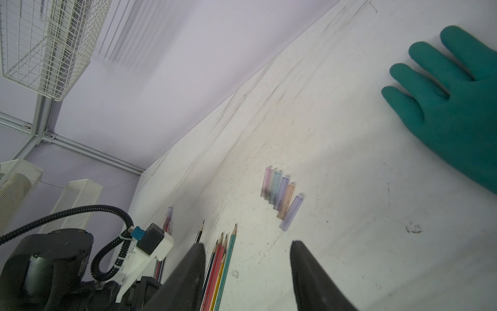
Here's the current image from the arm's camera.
- State the gripper-frame displacement from the fingertips to the green glove located at (451, 118).
A. 0.18 m left, then 0.04 m up, then 0.09 m forward B. 0.18 m right, then 0.04 m up, then 0.09 m forward C. 0.18 m left, then 0.04 m down, then 0.09 m forward D. 0.18 m right, then 0.04 m down, then 0.09 m forward
- B
- State the gripper-frame displacement from the fingertips to the red pencil located at (216, 256).
A. 0.05 m right, then 0.19 m up, then 0.13 m forward B. 0.05 m left, then 0.19 m down, then 0.13 m forward C. 0.05 m left, then 0.19 m up, then 0.13 m forward D. 0.05 m right, then 0.19 m down, then 0.13 m forward
- B
